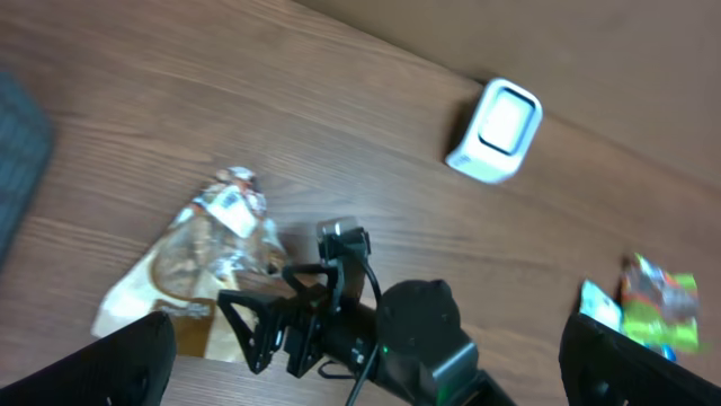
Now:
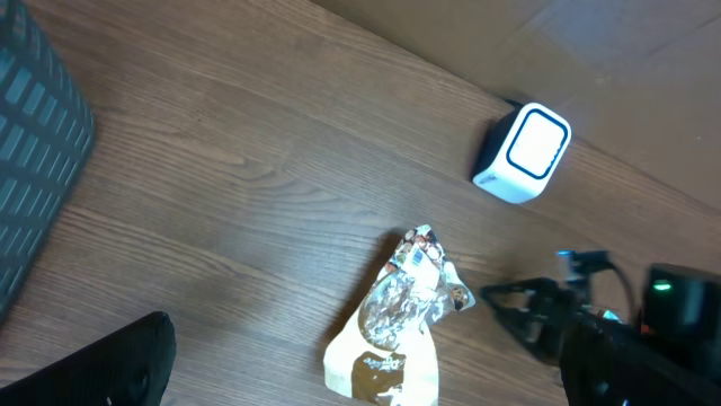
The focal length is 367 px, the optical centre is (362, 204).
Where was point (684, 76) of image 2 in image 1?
[646, 43]
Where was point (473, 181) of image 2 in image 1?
[447, 162]
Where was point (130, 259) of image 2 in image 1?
[100, 266]
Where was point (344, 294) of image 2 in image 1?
hidden
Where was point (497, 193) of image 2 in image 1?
[472, 174]
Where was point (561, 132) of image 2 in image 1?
[530, 108]
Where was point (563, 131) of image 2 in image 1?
[532, 107]
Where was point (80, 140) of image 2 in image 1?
[34, 146]
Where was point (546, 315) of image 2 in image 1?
moved
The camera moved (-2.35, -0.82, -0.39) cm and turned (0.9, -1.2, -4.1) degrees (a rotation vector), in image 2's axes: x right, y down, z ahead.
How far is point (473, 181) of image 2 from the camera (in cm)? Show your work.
Same point in image 1: (447, 162)
Lens distortion: small
Without the rotation = (447, 162) rotated by (-0.9, 1.2, 4.1) degrees = (458, 174)
Shift in x = 458 - 473 = -15 px
Pixels from centre = 458 - 362 = 96 px
Depth = (focal length · move right - pixels from centre · move ahead) / shift = (367 · (-2.35) - 96 · (-0.39)) / (-15) = (-862.45 - (-37.44)) / (-15) = -825.01 / (-15) = 55.0 cm
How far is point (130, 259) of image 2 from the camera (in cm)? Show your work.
Same point in image 1: (100, 266)
Lens distortion: small
Without the rotation = (100, 266) rotated by (-0.9, 1.2, 4.1) degrees = (107, 253)
Shift in x = 107 - 130 = -23 px
Pixels from centre = 107 - 362 = -255 px
Depth = (focal length · move right - pixels from centre · move ahead) / shift = (367 · (-2.35) - (-255) · (-0.39)) / (-23) = (-862.45 - 99.45) / (-23) = -961.9 / (-23) = 41.8 cm
